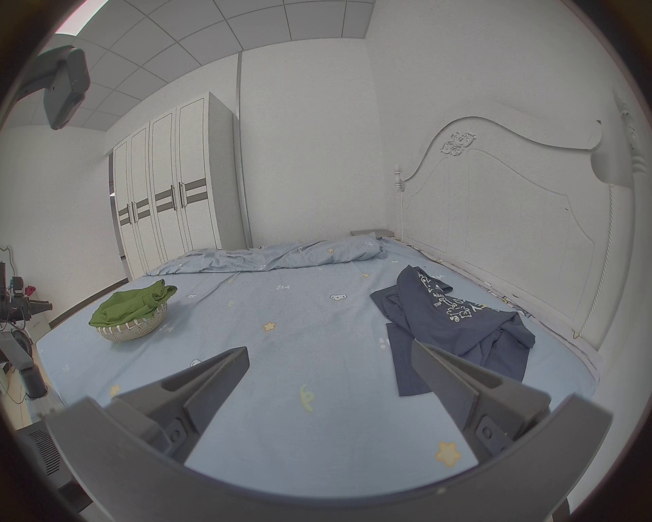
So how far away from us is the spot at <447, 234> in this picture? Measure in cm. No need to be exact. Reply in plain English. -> The depth is 75 centimetres.
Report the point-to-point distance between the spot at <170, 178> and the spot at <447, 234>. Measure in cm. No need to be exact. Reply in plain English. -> Close to 222 centimetres.
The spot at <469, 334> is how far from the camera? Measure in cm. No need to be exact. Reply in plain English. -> The depth is 29 centimetres.
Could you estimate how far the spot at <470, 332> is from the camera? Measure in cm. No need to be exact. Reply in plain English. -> 29 centimetres, roughly.
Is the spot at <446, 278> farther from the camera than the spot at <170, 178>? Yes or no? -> no
